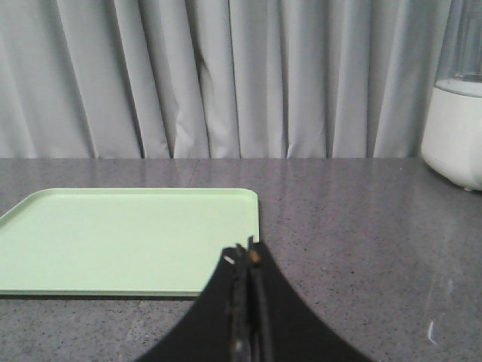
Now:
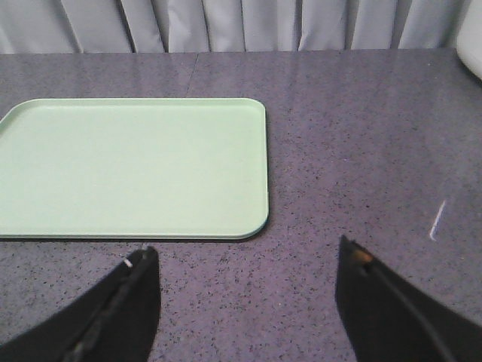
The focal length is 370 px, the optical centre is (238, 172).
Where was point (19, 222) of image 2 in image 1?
[25, 282]
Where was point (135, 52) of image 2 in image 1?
[144, 157]
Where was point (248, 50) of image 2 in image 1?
[243, 157]
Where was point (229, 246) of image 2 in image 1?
hidden
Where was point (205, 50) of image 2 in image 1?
[206, 156]
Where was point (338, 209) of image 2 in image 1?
[325, 274]
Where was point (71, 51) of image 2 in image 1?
[88, 156]
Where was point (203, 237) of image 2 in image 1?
[199, 294]
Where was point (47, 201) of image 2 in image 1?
[53, 266]
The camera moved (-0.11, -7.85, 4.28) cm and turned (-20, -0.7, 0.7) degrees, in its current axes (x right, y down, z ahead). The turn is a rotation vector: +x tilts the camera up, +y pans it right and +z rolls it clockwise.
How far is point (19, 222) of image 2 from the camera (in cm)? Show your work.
Same point in image 1: (25, 282)
Lens distortion: small
Corrected for the turn = (25, 282) rotated by (20, 0.7, -0.7) degrees = (40, 152)
Disparity in y = 152 - 222 = -70 px
Pixels from centre = 152 - 172 = -20 px
Depth = (focal length * move down - pixels from centre * move ahead) / disparity = (370 * (-7.85) - (-20) * 4.28) / (-70) = (-2904.5 - (-85.6)) / (-70) = -2818.9 / (-70) = 40.3 cm
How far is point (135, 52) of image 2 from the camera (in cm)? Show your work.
Same point in image 1: (144, 157)
Lens distortion: small
Corrected for the turn = (144, 157) rotated by (20, 0.7, -0.7) degrees = (141, 22)
Disparity in y = 22 - 52 = -30 px
Pixels from centre = 22 - 172 = -150 px
Depth = (focal length * move down - pixels from centre * move ahead) / disparity = (370 * (-7.85) - (-150) * 4.28) / (-30) = (-2904.5 - (-642)) / (-30) = -2262.5 / (-30) = 75.4 cm
